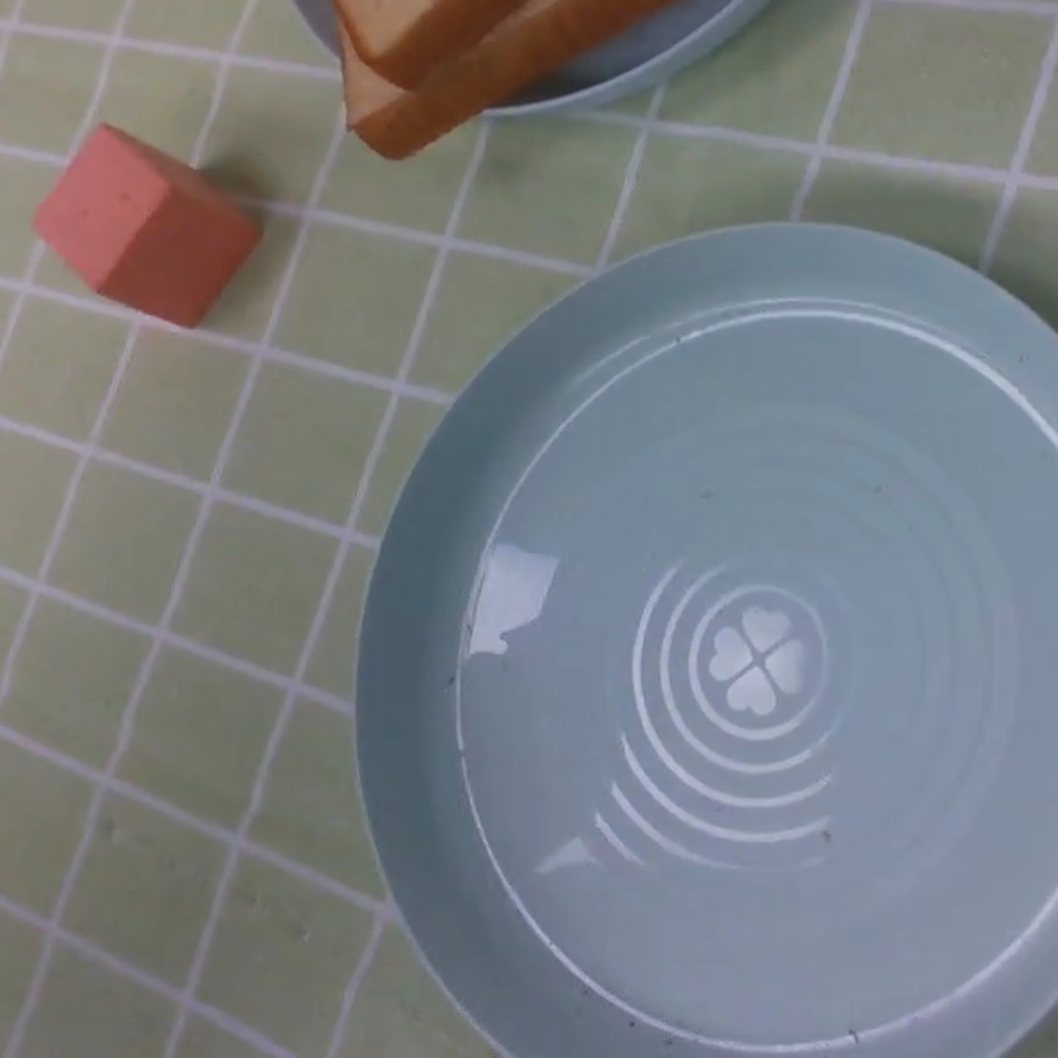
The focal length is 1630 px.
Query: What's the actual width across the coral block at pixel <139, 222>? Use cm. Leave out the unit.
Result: 5.0
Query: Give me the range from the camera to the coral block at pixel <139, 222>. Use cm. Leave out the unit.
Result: 42.2
